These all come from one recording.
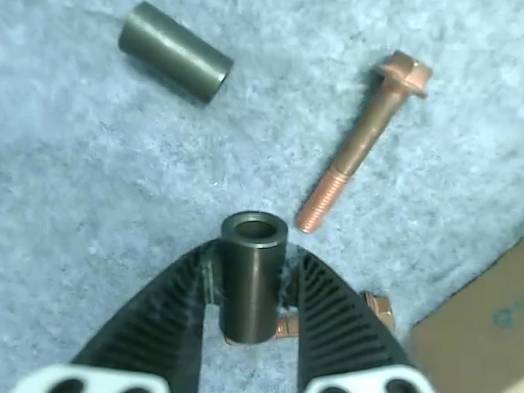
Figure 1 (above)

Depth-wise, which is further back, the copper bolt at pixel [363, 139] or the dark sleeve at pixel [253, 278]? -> The copper bolt.
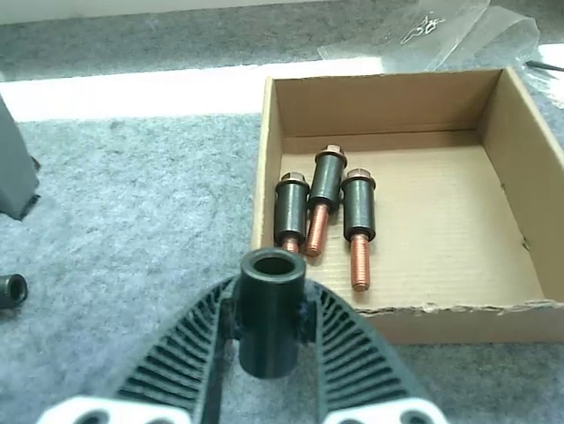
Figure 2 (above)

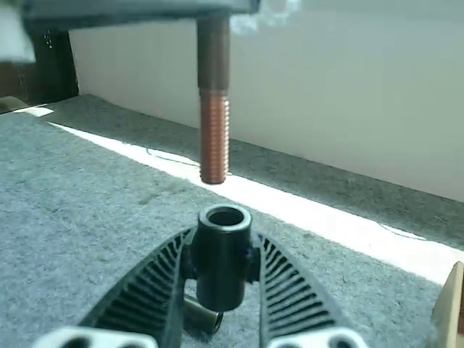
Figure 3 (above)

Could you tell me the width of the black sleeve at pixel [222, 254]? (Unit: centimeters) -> Roughly 2.1 cm.
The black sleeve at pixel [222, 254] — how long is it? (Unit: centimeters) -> Roughly 3.8 cm.
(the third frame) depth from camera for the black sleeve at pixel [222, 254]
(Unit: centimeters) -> Roughly 10.8 cm.
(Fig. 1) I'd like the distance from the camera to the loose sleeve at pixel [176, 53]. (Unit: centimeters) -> Roughly 13.1 cm.
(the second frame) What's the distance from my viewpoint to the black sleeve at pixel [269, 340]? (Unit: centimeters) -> Roughly 11.3 cm.
